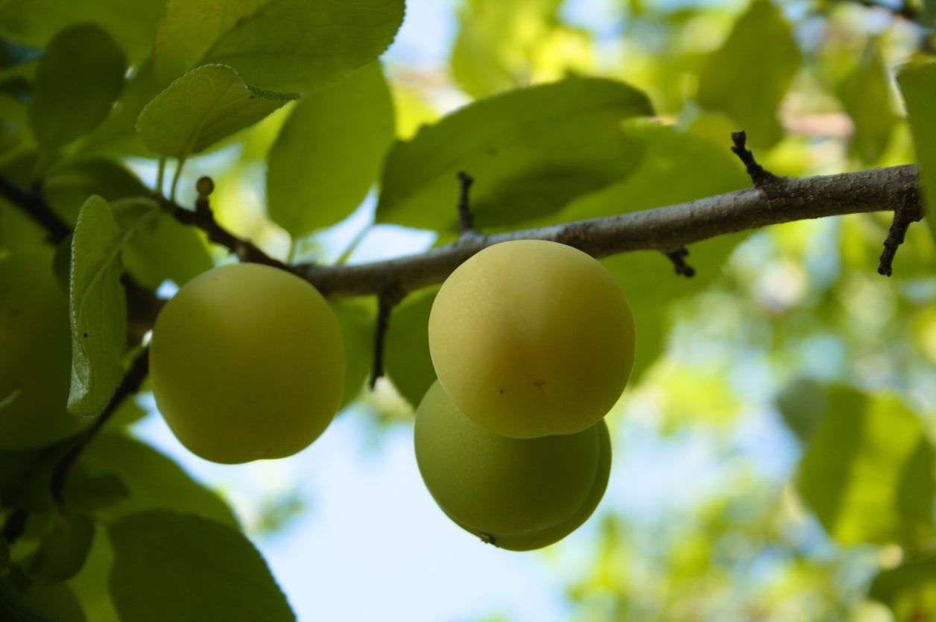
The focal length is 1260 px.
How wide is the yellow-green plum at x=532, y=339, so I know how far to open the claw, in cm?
~3.3cm

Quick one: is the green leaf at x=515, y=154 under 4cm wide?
Yes

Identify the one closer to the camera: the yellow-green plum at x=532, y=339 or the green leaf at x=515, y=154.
The yellow-green plum

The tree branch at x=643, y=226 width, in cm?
~0.7cm

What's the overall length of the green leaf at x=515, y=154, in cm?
~5.9cm

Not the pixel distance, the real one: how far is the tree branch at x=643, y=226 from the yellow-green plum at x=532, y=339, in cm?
~3.7cm

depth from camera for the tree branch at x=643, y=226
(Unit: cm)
~22.1cm

